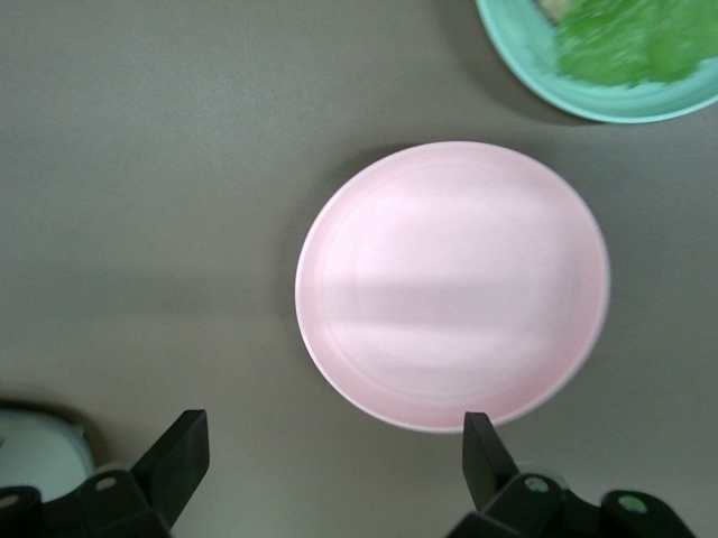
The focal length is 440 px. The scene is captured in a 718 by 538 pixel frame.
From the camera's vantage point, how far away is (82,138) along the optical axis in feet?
0.92

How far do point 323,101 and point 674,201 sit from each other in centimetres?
24.2

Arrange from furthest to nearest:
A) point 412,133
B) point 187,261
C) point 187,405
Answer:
point 187,405, point 187,261, point 412,133

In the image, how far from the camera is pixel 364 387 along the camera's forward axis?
31.1 cm

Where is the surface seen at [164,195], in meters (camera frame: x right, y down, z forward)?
(-0.133, -0.052, 0.289)

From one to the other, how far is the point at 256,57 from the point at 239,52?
0.42 inches

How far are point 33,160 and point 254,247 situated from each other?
0.15m

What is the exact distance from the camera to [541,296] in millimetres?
304

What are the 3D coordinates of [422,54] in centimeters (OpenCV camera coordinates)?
(3.6, -13.4, 26.3)

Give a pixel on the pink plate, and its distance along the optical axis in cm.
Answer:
(452, 285), 30.4 cm

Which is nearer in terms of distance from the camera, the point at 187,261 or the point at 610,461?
the point at 187,261

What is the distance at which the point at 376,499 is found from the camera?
363mm

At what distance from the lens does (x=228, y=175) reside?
286mm

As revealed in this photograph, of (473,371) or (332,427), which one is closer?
(473,371)

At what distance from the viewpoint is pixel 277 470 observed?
35.5 cm

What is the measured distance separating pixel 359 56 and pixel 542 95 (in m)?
0.11

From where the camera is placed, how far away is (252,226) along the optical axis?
0.971ft

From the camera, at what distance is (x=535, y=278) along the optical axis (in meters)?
0.30
